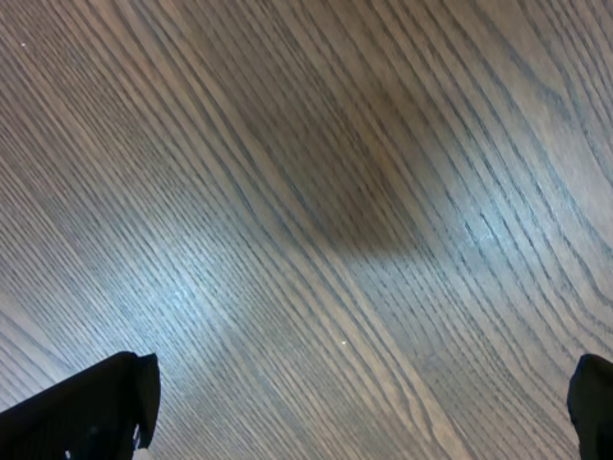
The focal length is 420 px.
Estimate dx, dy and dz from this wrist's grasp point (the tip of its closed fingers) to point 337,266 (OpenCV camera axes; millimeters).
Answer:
(7, -16, 111)

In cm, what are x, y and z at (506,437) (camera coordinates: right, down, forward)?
(11.0, 11.5, 21.7)

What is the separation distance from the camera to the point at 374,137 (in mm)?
188

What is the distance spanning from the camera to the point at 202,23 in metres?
0.187

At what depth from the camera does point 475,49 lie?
172 millimetres

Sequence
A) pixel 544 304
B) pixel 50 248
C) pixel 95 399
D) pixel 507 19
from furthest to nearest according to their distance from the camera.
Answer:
1. pixel 50 248
2. pixel 544 304
3. pixel 507 19
4. pixel 95 399

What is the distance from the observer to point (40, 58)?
20.2 cm

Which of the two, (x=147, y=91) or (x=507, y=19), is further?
(x=147, y=91)

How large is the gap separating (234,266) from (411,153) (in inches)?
4.07

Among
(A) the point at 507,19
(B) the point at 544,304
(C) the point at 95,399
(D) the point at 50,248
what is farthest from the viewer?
(D) the point at 50,248

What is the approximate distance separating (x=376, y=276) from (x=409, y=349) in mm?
44

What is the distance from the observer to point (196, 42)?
190 millimetres

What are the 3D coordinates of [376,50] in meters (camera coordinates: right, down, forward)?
(0.031, -0.078, 0.179)

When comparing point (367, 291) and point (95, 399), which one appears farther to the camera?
point (367, 291)

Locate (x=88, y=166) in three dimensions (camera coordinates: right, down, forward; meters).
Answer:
(-0.105, -0.031, 0.212)

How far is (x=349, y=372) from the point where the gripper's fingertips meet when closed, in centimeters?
13.4

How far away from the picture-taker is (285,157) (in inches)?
7.73

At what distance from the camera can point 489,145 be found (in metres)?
0.181

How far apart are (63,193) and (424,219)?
0.179 metres

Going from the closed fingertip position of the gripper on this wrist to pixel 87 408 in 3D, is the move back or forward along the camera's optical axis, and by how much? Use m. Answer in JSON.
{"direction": "back", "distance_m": 0.017}

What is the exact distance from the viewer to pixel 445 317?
0.672ft

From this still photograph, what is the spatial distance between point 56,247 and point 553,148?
0.249 meters

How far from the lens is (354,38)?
17.9cm

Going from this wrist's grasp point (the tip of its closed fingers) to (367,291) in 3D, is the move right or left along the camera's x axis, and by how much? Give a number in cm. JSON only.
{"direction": "right", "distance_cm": 2.2}

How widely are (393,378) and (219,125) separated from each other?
0.156 metres

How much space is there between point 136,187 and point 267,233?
0.068 metres

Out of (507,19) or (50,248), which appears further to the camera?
(50,248)
